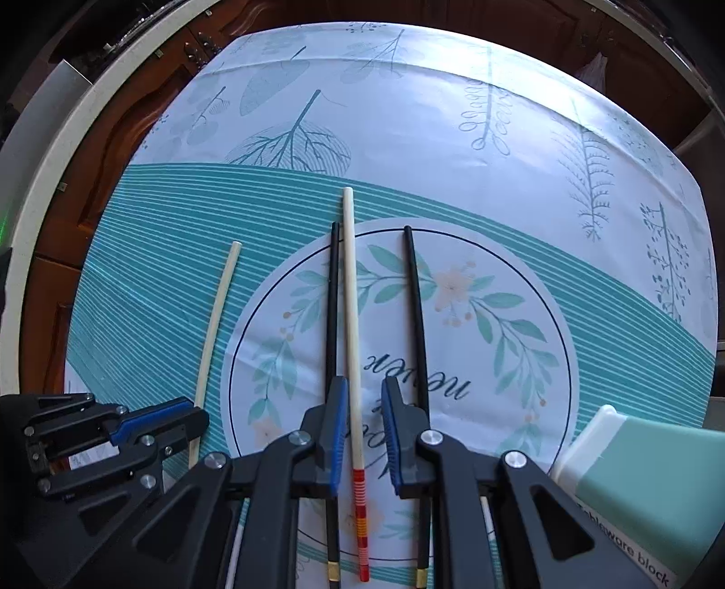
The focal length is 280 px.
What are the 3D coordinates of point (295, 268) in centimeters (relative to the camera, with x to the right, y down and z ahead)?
(-3.6, -2.3, 14.4)

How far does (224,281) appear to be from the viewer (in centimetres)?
14.6

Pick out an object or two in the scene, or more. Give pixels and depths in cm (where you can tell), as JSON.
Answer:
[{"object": "green box", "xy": [644, 480]}, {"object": "matching chopstick", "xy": [351, 326], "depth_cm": 13.3}]

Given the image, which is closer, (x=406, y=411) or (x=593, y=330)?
(x=406, y=411)

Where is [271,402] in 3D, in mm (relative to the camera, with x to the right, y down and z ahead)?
(-49, 48, 137)

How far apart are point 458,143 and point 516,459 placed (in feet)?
0.554

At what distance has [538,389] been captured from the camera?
4.72 inches

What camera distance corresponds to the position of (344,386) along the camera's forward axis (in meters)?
0.114

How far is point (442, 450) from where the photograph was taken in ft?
0.233

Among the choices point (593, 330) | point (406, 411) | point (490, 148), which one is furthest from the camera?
point (490, 148)

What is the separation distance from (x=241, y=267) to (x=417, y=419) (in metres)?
0.125

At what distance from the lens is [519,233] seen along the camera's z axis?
132mm

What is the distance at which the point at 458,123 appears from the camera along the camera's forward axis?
5.71 inches

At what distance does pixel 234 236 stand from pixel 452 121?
0.527 ft

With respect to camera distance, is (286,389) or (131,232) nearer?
(286,389)

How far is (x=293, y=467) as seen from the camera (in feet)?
0.229

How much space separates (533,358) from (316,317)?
114mm

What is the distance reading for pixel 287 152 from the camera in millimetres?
157
